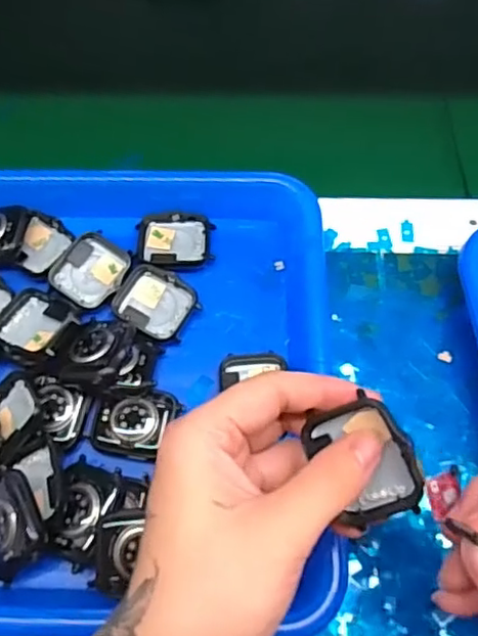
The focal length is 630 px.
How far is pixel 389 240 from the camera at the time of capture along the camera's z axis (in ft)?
1.290

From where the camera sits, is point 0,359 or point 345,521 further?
point 0,359

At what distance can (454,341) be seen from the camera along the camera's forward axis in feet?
1.196

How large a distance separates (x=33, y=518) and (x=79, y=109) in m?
1.546

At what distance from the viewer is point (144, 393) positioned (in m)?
0.337

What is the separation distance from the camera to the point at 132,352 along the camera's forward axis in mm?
338

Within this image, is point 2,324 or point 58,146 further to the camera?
point 58,146

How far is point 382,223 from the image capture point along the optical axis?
0.399 metres

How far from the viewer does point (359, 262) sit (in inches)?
15.28

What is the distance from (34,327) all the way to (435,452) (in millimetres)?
226

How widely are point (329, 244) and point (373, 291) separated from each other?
4.1 cm

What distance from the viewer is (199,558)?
216 millimetres

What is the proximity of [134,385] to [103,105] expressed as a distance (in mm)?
1477

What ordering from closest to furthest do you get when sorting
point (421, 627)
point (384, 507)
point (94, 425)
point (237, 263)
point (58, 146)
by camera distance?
point (384, 507)
point (421, 627)
point (94, 425)
point (237, 263)
point (58, 146)

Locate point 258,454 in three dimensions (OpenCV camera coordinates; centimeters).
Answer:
(0.8, 5.8, 27.5)

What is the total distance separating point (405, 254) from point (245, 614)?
0.811ft

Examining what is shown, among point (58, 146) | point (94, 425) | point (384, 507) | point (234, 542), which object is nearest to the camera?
point (234, 542)

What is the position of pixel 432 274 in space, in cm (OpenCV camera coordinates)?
(11.6, -2.7, 38.4)

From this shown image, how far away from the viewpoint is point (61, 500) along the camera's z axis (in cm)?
30.2

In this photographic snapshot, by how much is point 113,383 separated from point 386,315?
162 millimetres

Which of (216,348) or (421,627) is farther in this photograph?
(216,348)

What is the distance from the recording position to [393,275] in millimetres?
385

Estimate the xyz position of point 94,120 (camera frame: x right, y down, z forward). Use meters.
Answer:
(-0.391, -0.537, 1.653)
